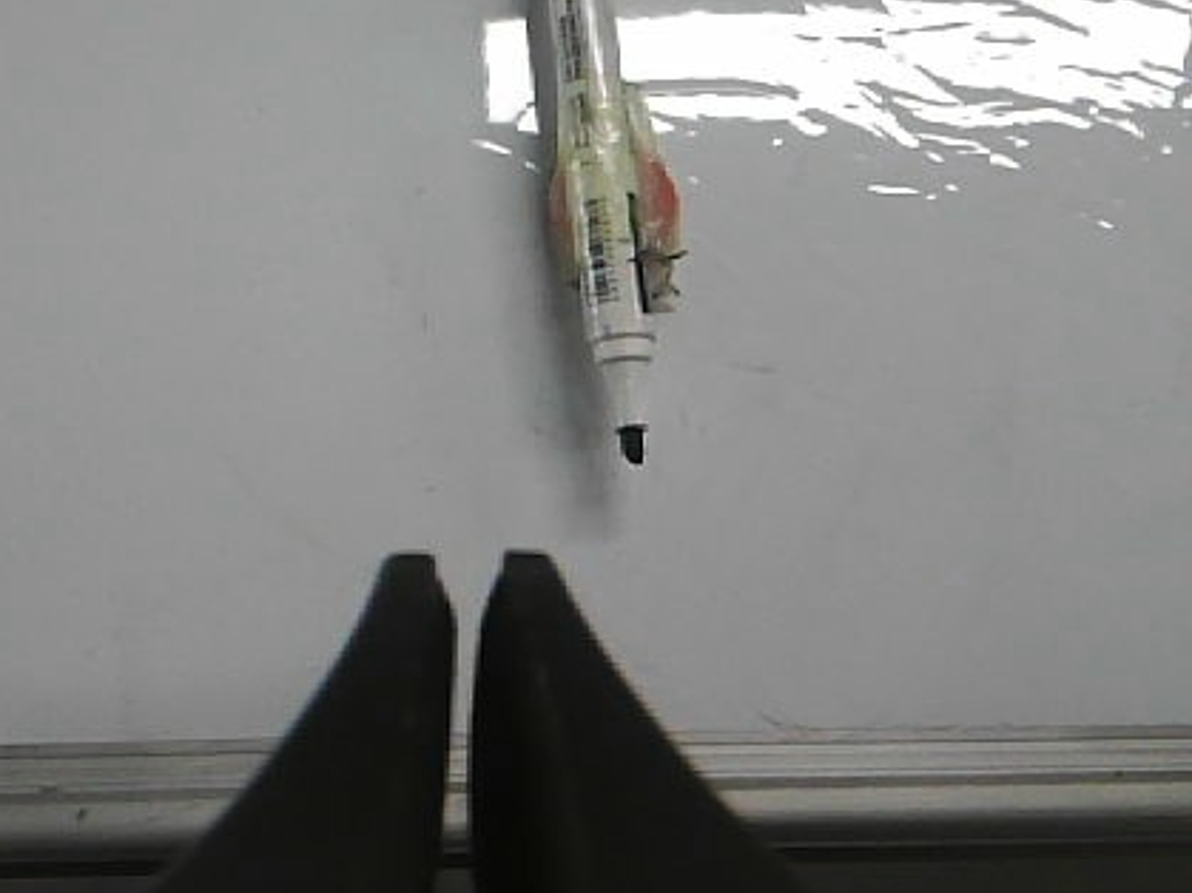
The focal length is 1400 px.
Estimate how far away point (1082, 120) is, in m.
0.346
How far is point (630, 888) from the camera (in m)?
0.069
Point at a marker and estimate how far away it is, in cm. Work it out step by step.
Position in the image: (615, 206)
Opposite edges: (551, 187), (661, 158)
Size in pixels = sqrt((661 - 551)**2 + (187 - 158)**2) = 114 px
Real size ~ 2.7 cm
Depth = focal length * real size / size in pixels = 1400 * 2.7 / 114 = 33.2 cm
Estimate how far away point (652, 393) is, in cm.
31.8
